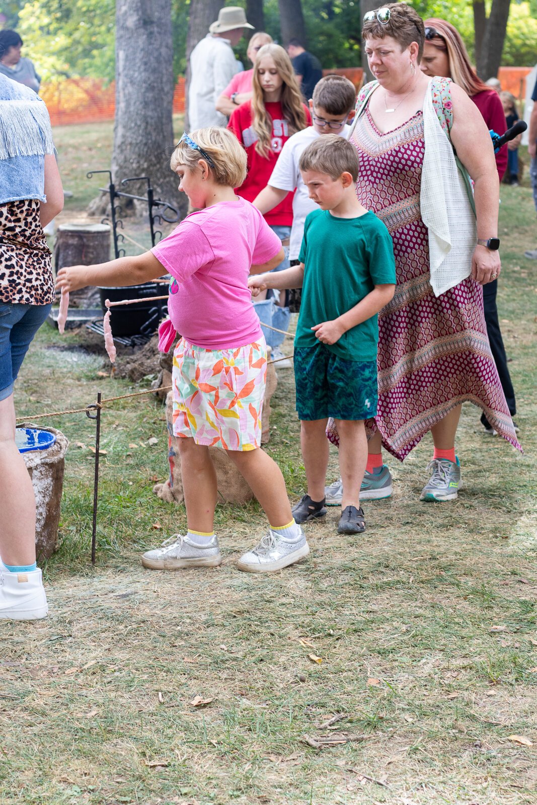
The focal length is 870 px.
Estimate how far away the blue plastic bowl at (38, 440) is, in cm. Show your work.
Endpoints: (15, 443), (55, 435)
Actual span ≈ 16.8 cm
Span in pixels = sqrt((55 - 15)^2 + (443 - 435)^2) = 41 px
Distance = focal length * actual span / span in pixels = 870 * 16.8 / 41 = 356.5 cm
